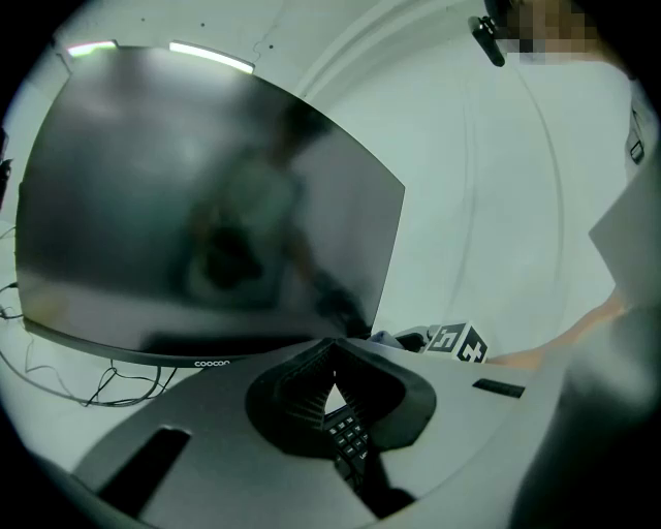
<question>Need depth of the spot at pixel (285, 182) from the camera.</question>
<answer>Looks like 16.5 centimeters.</answer>
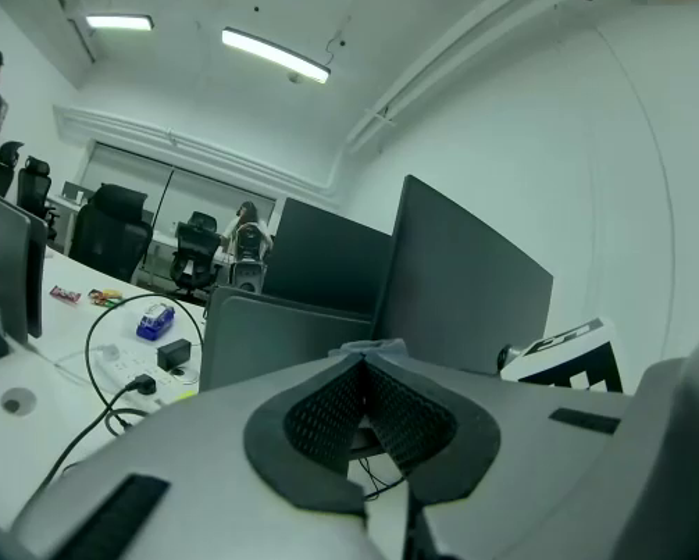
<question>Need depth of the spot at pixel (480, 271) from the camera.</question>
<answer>Looks like 29.3 centimeters.</answer>
